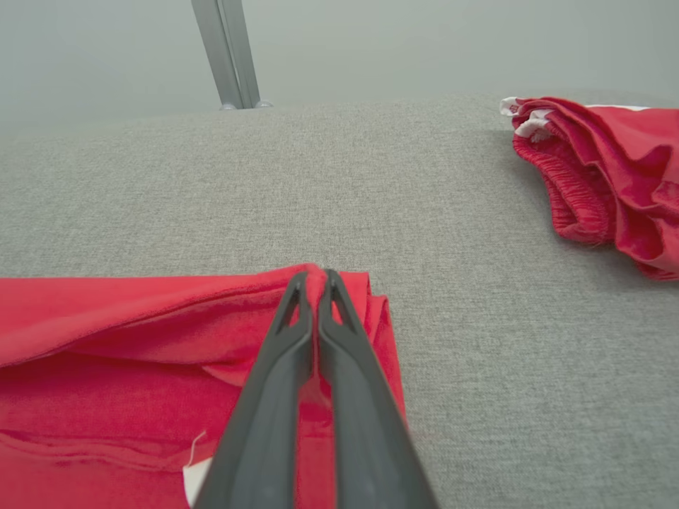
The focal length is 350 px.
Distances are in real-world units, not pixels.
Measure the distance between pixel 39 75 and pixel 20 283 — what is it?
648 mm

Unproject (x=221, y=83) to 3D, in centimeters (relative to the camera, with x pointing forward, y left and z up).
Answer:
(60.3, 21.2, 30.9)

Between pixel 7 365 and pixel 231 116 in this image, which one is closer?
pixel 7 365

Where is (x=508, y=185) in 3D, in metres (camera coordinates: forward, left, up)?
(0.248, -0.113, 0.047)

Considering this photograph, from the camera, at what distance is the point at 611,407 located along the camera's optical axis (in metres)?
0.16

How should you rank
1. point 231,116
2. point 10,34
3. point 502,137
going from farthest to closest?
point 10,34, point 231,116, point 502,137

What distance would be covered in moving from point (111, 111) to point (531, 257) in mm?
750

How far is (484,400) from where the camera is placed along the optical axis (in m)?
0.16

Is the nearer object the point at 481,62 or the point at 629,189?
the point at 629,189

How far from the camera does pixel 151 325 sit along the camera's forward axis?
0.13 m

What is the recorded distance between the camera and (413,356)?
0.17 metres

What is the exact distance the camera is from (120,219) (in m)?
0.23

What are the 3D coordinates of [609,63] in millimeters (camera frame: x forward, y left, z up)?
(598, -441, 314)

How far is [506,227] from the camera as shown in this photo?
0.22 metres

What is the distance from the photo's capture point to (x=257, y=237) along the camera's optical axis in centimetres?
21.5

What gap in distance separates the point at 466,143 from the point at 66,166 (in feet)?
1.12

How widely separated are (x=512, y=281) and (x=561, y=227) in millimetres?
47

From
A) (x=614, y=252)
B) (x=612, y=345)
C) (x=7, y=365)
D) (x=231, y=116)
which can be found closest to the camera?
(x=7, y=365)

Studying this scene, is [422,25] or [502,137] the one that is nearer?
[502,137]

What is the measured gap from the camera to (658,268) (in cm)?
18.8

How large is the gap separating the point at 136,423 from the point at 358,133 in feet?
0.85

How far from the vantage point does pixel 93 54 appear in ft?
1.81

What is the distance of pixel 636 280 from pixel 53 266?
1.113 ft
